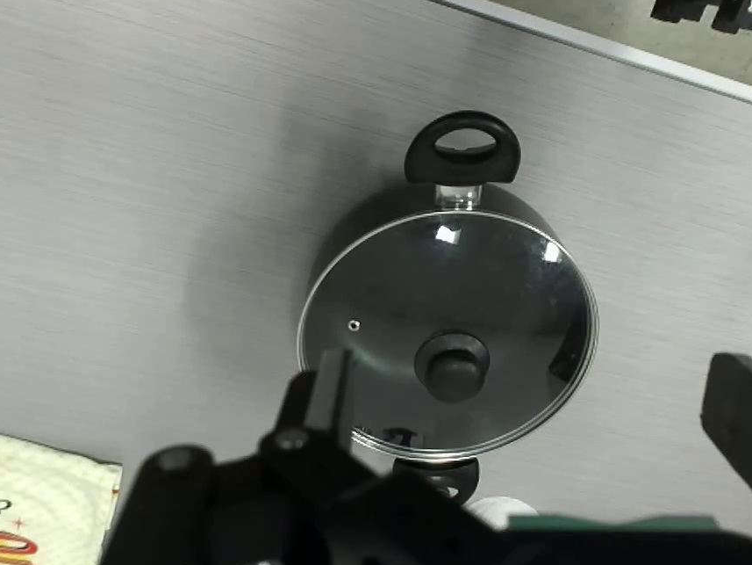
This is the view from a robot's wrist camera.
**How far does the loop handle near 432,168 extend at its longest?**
Probably 8.1 cm.

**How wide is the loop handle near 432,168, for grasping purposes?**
5.5 cm

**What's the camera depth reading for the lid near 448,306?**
About 52.0 cm.

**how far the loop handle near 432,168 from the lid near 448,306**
Straight line: 11.4 cm.

